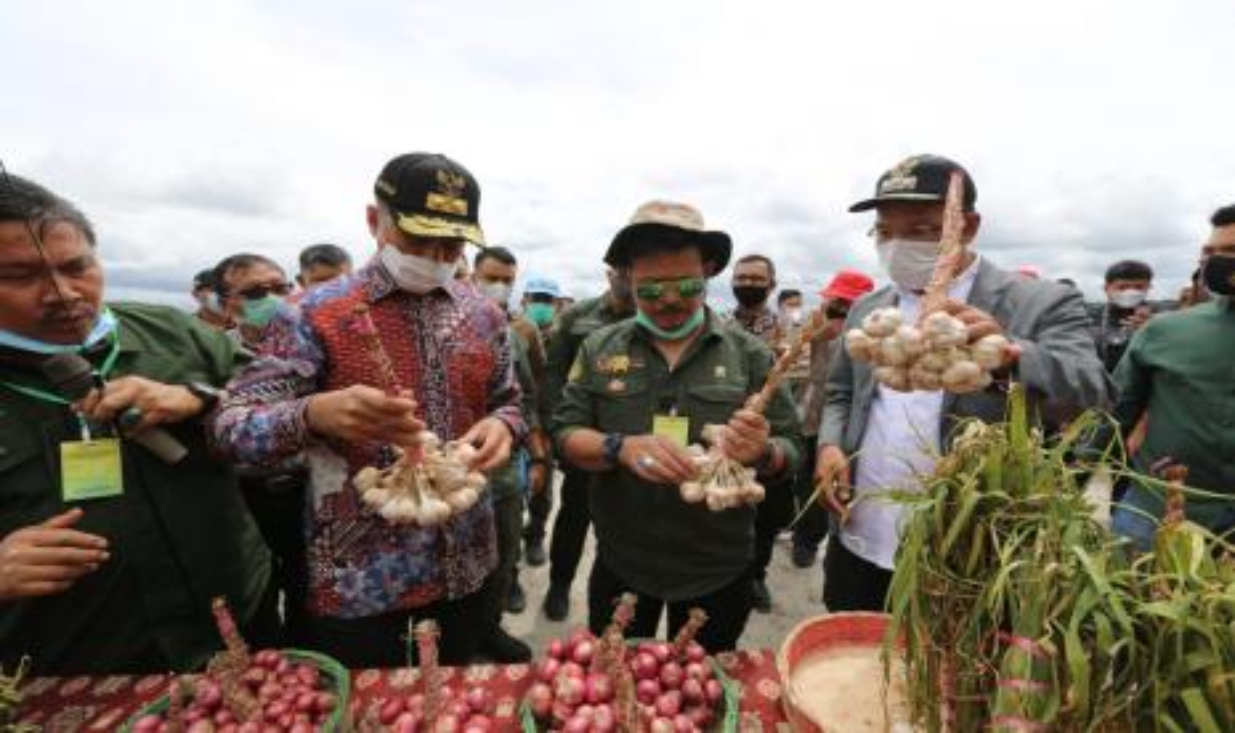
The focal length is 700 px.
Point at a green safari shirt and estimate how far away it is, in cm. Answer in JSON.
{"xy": [630, 407], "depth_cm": 156.8}
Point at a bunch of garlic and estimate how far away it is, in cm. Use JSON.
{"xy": [925, 351], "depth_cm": 97.2}
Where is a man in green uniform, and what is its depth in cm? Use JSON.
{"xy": [659, 420], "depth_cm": 145.9}
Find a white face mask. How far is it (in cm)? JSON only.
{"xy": [415, 269], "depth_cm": 126.2}
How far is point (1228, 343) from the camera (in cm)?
154.8
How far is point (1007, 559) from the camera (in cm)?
74.4
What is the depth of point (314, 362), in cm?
123.7
